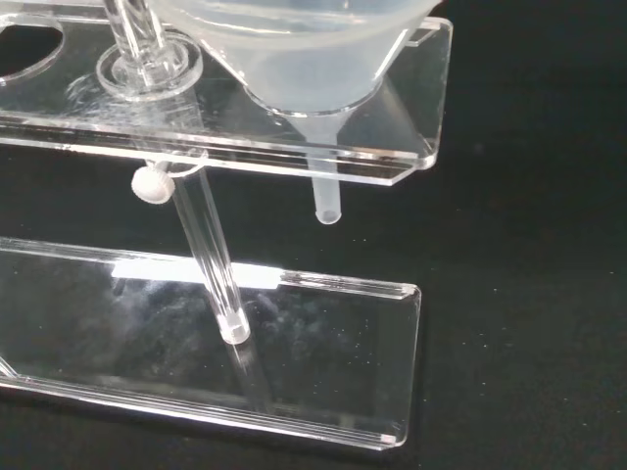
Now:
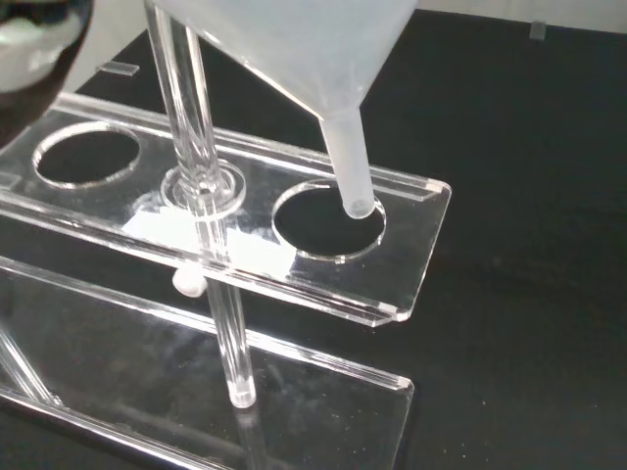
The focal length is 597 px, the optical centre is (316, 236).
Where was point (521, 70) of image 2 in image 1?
out of view
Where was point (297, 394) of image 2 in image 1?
[295, 319]
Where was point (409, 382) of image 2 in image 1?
[414, 288]
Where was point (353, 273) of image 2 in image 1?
[354, 125]
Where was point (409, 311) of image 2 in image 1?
[434, 155]
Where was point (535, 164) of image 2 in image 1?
[504, 50]
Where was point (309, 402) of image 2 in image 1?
[309, 326]
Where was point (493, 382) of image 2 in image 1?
[502, 273]
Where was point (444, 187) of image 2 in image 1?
[442, 23]
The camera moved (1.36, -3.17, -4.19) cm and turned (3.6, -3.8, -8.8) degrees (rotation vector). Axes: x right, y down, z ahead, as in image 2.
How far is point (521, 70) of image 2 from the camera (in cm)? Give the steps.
Match in image 1: out of view, so can't triangulate
Depth ≈ 66.9 cm
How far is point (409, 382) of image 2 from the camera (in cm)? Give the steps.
Match in image 1: (414, 288)
Lens distortion: small
Without the rotation = (414, 288) rotated by (-3.6, 3.8, 8.8) degrees = (444, 345)
Shift in y = 345 - 382 = -37 px
Pixels from centre = 345 - 236 = 109 px
Depth = (focal length × move down - pixels from centre × move ahead) / shift = (597 × (-3.17) - 109 × (-4.19)) / (-37) = (-1892.49 - (-456.71)) / (-37) = -1435.78 / (-37) = 38.8 cm
